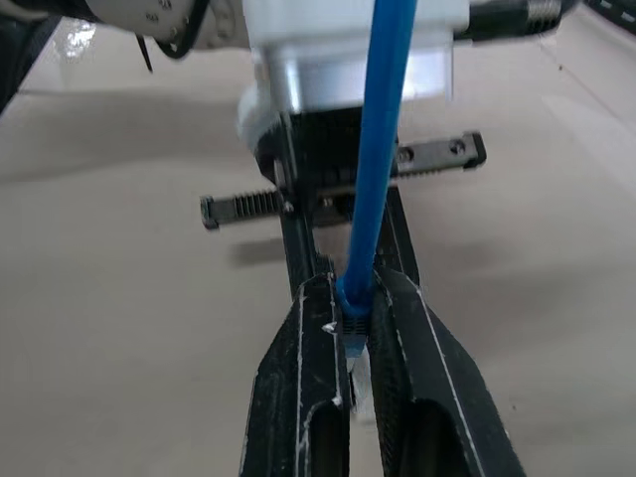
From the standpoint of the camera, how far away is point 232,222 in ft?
0.481

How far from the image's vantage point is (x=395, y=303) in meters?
0.073

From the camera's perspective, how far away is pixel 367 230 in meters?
0.071

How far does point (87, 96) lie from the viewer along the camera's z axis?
265 mm

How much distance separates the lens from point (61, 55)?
11.89 inches

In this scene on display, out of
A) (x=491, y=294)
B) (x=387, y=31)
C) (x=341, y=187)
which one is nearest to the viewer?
(x=387, y=31)

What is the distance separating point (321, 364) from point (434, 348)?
0.019 m

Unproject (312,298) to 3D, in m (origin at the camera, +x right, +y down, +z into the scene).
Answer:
(0.000, 0.012, 0.077)

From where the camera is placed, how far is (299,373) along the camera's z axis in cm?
6.1

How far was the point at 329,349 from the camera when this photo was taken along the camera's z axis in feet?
0.213

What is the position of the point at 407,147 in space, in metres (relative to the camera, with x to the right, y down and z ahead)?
(0.036, -0.034, 0.146)

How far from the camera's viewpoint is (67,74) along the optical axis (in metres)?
0.284

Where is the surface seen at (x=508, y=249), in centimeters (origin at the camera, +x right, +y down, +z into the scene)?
(9.2, 0.5, 18.3)

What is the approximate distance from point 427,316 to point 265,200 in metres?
0.088

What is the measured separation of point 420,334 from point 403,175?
9.0 cm

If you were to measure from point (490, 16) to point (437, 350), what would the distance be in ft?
0.284

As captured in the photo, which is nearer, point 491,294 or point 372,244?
point 372,244

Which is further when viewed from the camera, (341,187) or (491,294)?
(491,294)

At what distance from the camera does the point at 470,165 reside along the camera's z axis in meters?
0.152

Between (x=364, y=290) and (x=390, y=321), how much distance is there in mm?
11

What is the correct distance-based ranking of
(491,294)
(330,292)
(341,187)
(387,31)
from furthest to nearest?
(491,294) > (341,187) > (330,292) > (387,31)

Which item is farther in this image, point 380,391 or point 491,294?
point 491,294
